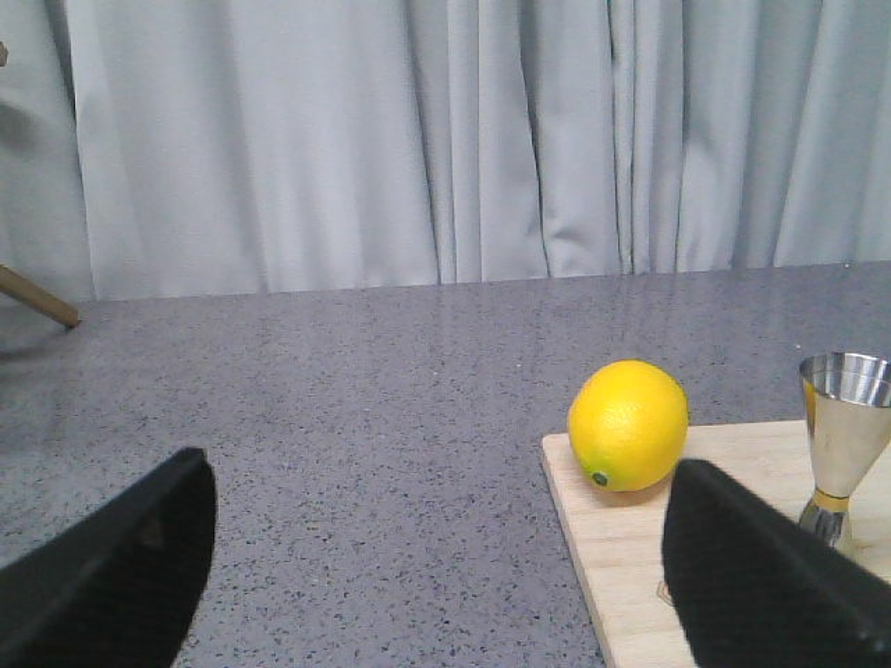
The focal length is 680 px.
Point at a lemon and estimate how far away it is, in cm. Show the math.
Location: (629, 423)
Endpoints: (627, 359), (627, 491)
Apparent size = 491 − 359 = 132 px
Actual size ≈ 7.7 cm
Distance from the camera = focal length × actual size ÷ apparent size = 680 × 7.7 ÷ 132 = 39.7 cm
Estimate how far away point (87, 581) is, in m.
0.075
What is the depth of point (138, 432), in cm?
51.7
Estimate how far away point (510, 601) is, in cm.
36.0
